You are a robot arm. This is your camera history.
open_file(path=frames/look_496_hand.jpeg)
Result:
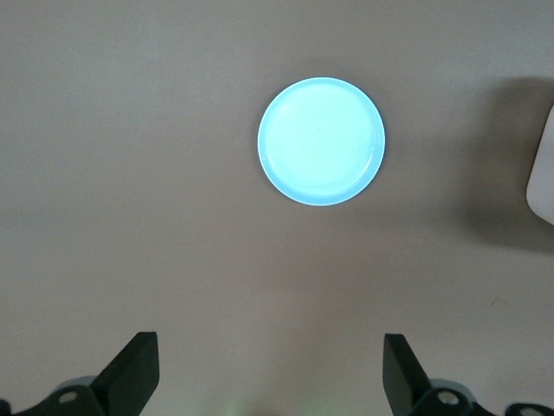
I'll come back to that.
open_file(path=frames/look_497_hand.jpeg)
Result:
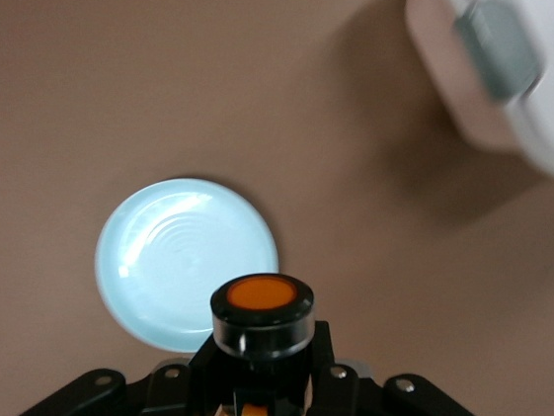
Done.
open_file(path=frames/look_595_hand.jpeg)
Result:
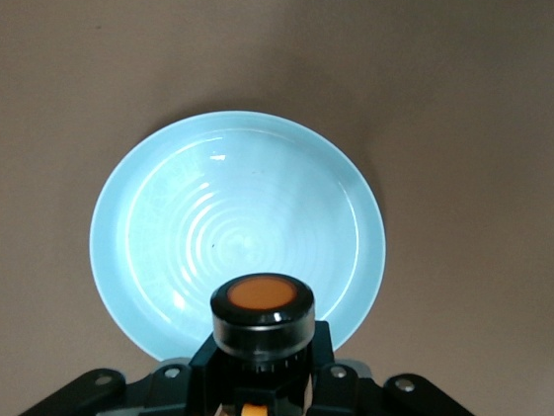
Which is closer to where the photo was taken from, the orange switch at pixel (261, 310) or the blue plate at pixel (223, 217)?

the orange switch

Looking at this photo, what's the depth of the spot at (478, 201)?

25.4 cm

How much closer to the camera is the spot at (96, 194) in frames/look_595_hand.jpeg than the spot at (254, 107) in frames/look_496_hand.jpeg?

31.9 cm

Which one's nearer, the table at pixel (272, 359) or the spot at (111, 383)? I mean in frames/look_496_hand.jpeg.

the spot at (111, 383)

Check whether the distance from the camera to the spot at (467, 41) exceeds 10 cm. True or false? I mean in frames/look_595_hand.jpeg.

true

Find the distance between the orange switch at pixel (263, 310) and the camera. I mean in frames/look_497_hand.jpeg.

11.7 cm

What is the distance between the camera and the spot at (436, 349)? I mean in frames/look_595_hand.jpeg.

28.7 cm

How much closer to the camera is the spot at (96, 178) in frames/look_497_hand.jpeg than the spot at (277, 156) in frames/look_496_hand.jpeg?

17.1 cm

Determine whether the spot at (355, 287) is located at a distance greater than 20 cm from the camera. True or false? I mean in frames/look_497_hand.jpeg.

true

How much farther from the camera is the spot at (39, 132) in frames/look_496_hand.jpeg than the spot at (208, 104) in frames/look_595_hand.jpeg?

36.8 cm

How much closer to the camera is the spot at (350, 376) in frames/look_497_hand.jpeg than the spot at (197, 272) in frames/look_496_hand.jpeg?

52.8 cm

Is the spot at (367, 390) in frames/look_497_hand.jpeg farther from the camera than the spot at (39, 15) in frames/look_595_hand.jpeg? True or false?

false

